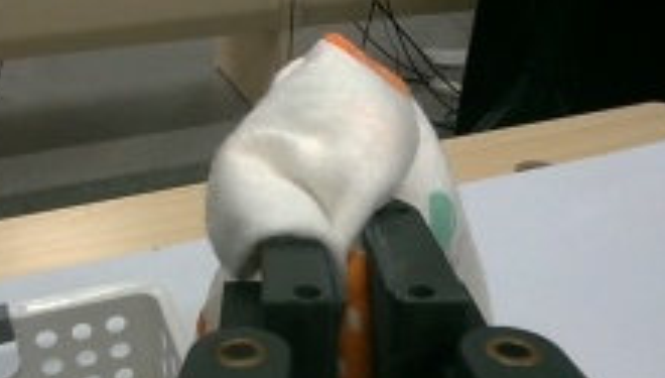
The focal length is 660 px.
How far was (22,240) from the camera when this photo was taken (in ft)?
1.491

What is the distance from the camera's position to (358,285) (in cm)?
9.5

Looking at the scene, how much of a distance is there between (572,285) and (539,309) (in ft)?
0.128

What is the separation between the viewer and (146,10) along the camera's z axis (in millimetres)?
1644

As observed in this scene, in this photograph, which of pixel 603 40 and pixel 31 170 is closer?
pixel 603 40

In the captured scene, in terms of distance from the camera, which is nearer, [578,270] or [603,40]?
[578,270]

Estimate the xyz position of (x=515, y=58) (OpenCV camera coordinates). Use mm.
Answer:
(438, -314, 1630)

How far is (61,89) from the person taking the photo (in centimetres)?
215.8

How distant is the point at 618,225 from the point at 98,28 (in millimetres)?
1440

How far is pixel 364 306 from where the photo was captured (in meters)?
0.094

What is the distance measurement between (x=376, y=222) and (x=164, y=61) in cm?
244.8

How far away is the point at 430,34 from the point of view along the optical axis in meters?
2.553

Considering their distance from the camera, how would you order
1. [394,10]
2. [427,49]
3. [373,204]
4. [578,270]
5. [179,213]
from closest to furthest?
[373,204] → [578,270] → [179,213] → [394,10] → [427,49]

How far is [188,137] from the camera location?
1954 millimetres

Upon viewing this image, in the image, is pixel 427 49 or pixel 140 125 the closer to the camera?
pixel 140 125

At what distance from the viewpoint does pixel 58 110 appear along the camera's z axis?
2.034 m

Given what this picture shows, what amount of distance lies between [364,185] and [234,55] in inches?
85.74

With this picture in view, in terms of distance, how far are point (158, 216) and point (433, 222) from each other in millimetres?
397

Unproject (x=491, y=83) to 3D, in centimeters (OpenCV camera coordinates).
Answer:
(39.2, -26.3, 167.8)

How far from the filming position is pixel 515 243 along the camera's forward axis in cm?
47.0

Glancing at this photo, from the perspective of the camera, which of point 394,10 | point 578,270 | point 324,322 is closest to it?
point 324,322

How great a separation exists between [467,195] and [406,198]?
0.405 m

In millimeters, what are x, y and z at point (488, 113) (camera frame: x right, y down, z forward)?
(394, -193, 1721)
